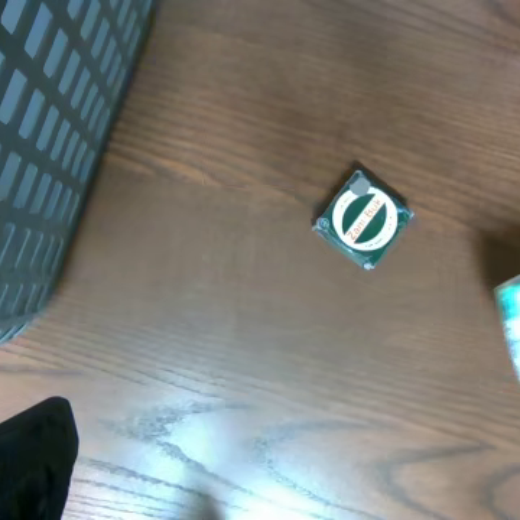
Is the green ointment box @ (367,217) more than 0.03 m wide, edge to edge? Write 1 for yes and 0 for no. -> 1
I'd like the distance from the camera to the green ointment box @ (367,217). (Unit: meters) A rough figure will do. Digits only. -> 0.40
